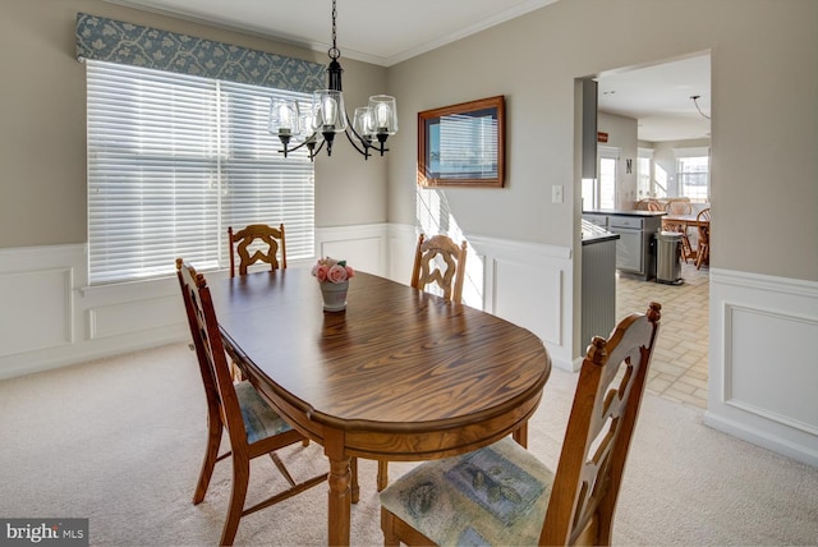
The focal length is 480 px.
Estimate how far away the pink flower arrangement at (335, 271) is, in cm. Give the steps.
Opposite edges: (311, 270), (354, 273)
True size ≈ 17.8 cm
Size in pixels = √((354 - 311)² + (273 - 270)²) = 43 px
Distance = focal length · true size / size in pixels = 480 · 17.8 / 43 = 198.7 cm
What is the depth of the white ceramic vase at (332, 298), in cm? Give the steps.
Opposite edges: (333, 282), (333, 312)
True size ≈ 12.9 cm
Size in pixels = 312 - 282 = 30 px
Distance = focal length · true size / size in pixels = 480 · 12.9 / 30 = 206.4 cm
